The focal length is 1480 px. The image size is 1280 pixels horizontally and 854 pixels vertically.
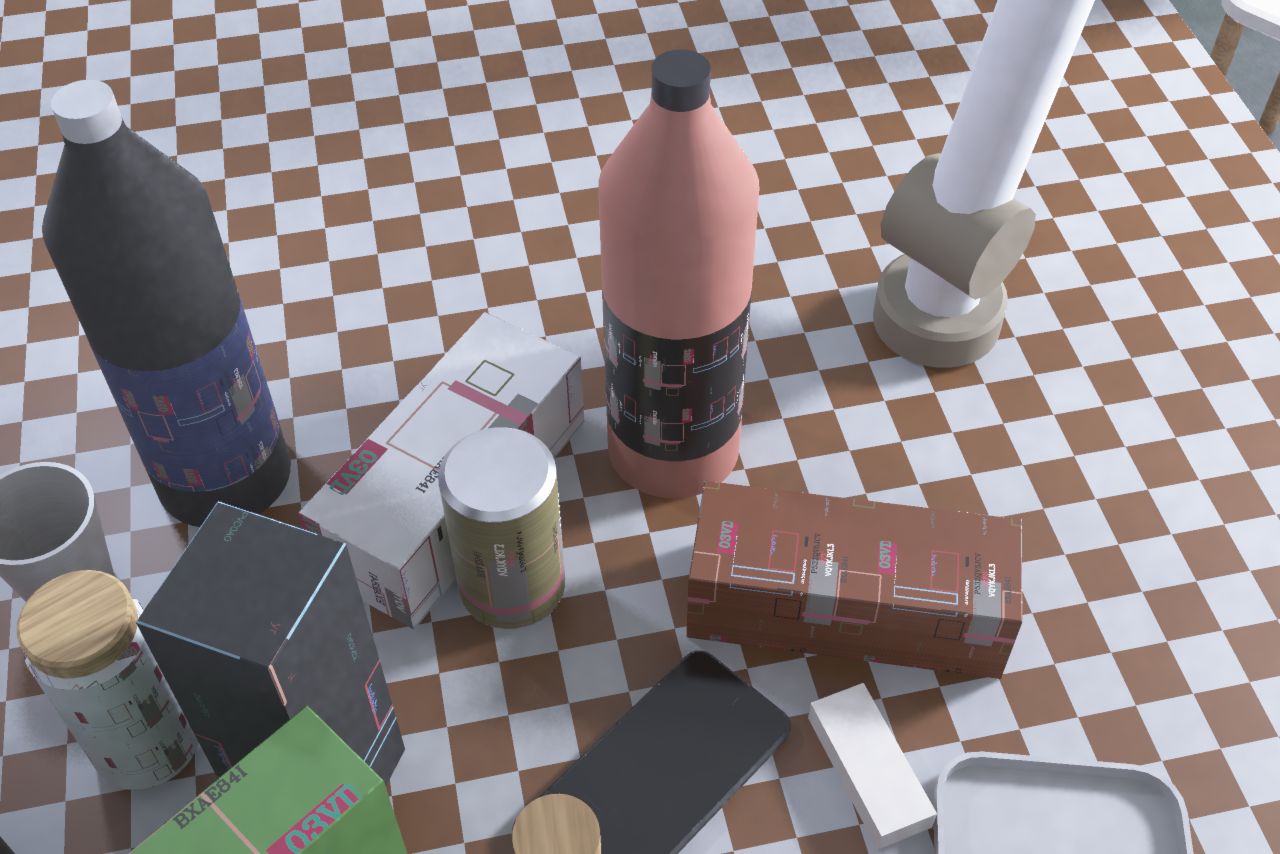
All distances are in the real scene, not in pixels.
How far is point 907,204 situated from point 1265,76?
1818 mm

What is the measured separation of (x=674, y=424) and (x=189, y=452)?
29.2 centimetres

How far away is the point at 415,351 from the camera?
1.04 metres

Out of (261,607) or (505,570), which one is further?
(505,570)

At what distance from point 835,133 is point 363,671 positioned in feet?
2.08

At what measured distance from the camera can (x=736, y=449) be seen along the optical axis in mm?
967

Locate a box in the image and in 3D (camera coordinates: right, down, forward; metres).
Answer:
(269, 640), at (-0.164, 0.094, 0.654)

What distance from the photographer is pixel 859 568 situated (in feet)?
2.79

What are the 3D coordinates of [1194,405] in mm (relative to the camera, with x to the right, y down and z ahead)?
(378, -15, 1009)

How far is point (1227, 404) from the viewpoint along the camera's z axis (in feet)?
3.31

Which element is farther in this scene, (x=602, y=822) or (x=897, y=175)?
(x=897, y=175)

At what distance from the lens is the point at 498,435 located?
0.84 m

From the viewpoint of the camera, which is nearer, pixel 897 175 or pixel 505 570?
pixel 505 570

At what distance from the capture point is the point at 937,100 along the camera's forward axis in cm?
121.0

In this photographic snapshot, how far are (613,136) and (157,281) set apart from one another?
0.49 m

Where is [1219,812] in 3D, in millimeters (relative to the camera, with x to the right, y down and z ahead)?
(324, 215, 827)

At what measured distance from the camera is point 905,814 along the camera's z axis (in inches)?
31.80

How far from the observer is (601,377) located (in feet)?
3.37
